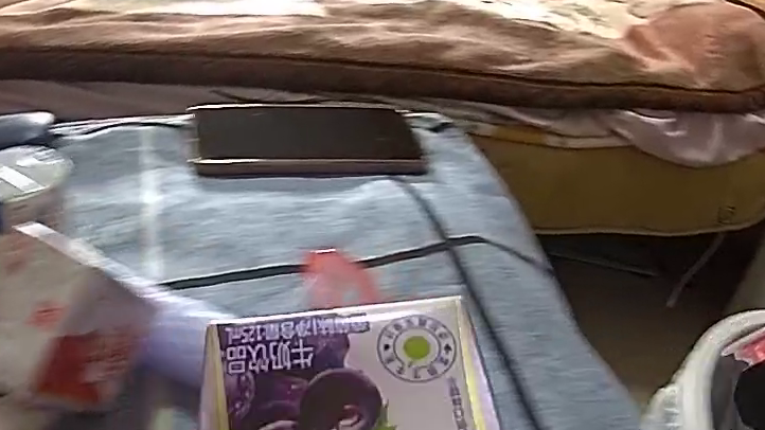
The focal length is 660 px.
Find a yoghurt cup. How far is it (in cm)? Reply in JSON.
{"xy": [20, 191], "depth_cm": 26.5}
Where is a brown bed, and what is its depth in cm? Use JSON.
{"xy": [304, 11], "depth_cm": 91.4}
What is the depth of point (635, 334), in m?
1.12
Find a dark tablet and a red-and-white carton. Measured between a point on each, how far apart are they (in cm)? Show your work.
Dark tablet: at (304, 141), depth ~ 43.0 cm
Red-and-white carton: at (61, 328), depth ~ 19.2 cm
Offset in the image plane ~ 12.9 cm
Depth offset = 43.0 - 19.2 = 23.8 cm
Total distance = sqrt(offset in the image plane**2 + depth offset**2) = sqrt(12.9**2 + 23.8**2) = 27.1 cm
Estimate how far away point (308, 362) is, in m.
0.12
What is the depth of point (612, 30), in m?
1.10
